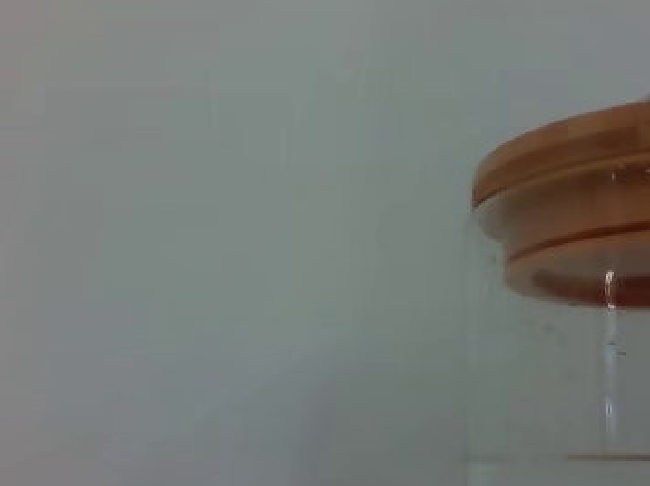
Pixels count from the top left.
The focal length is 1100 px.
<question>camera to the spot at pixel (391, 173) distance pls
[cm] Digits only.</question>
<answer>45.4</answer>
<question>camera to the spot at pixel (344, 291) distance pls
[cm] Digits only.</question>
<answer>44.1</answer>
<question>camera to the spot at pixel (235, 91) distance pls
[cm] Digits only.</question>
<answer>45.9</answer>
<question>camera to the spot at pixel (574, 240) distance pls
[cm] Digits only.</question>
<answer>30.2</answer>
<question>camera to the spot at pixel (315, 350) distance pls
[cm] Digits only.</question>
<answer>43.4</answer>
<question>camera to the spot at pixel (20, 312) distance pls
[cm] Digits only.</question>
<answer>43.2</answer>
